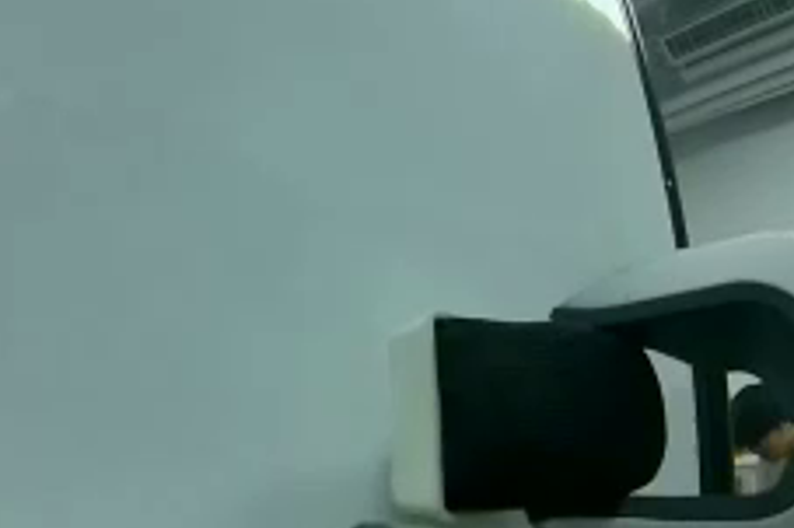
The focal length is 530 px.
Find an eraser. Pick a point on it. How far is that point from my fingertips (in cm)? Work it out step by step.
Where the fingertips would meet: pixel (387, 515), depth ≈ 11.0 cm
Eraser: pixel (547, 421), depth ≈ 14.2 cm
Forward = object depth − fingertip depth = 14.2 − 11.0 = 3.2 cm
Right of the fingertips ≈ 4.8 cm
Down from the fingertips ≈ -1.1 cm
Distance = √(forward² + right² + down²) = √(3.2² + 4.8² + (-1.1)²) = 5.9 cm
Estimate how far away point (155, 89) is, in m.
0.14
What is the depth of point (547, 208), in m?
0.24
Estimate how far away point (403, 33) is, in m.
0.20
